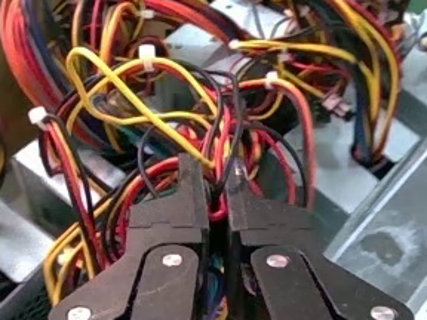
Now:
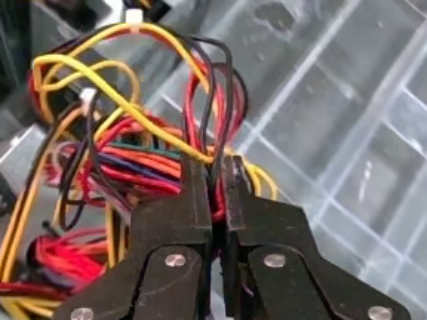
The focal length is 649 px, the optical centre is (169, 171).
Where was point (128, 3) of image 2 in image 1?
hidden
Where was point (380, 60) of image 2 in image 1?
out of view
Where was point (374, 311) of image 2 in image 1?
on the gripper
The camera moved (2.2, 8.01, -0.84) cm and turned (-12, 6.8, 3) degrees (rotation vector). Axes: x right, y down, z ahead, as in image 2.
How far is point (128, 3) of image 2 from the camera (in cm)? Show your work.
Match in image 1: hidden, so can't triangulate
Depth ≈ 36.4 cm
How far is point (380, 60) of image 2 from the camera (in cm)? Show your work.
Match in image 1: out of view, so can't triangulate
Depth ≈ 60.5 cm
